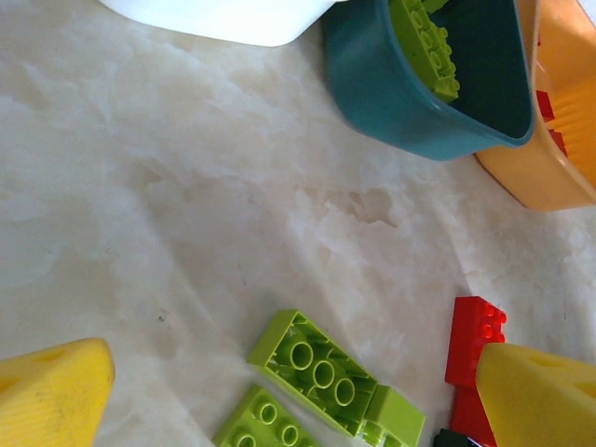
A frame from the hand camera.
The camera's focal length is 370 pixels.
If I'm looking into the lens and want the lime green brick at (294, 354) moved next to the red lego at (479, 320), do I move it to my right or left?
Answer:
left
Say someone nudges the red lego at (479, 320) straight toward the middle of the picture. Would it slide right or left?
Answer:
left
